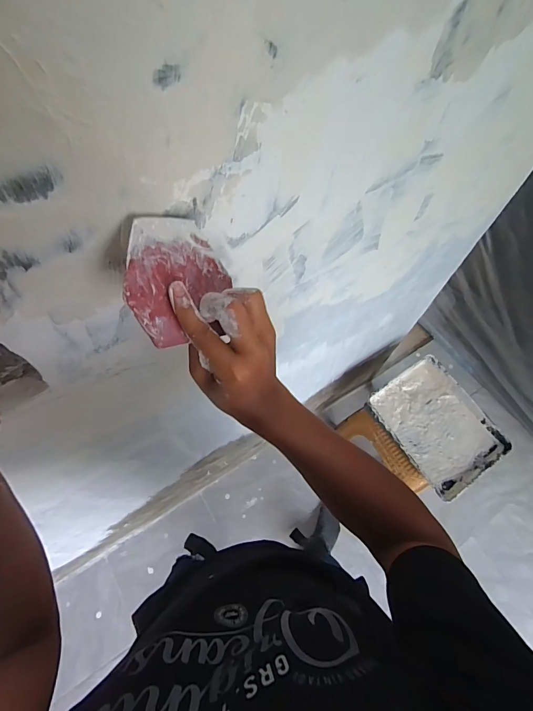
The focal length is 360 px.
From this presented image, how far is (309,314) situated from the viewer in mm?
645

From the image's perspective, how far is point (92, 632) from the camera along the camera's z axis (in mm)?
1247

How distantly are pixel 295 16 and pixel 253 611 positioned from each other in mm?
481

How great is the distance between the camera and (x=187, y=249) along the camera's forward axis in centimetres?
31.0

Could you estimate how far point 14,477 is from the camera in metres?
0.54

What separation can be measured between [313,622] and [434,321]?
1547mm

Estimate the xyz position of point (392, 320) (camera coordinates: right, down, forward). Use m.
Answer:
(0.347, -0.096, 1.005)

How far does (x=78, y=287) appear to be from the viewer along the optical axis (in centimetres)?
31.9

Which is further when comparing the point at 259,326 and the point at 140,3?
the point at 259,326

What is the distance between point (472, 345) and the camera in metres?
1.46

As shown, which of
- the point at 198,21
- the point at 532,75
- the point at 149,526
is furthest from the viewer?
the point at 149,526

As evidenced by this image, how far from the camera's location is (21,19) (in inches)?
6.84

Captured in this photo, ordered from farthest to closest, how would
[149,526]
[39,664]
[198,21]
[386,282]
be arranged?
[149,526]
[386,282]
[39,664]
[198,21]

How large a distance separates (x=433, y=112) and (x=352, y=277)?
0.26 m

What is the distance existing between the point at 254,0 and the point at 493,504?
1.68m

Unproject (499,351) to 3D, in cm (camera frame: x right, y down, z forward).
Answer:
(82.9, -1.6, 129.6)

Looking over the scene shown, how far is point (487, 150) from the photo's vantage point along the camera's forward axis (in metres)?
0.53

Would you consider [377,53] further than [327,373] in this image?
No

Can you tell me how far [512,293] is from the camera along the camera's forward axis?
1.09 m

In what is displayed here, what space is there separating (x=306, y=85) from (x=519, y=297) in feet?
3.48

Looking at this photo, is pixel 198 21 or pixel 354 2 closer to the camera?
pixel 198 21

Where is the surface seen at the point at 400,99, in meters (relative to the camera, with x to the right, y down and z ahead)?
(0.132, -0.252, 0.358)

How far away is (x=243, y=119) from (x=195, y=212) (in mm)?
84
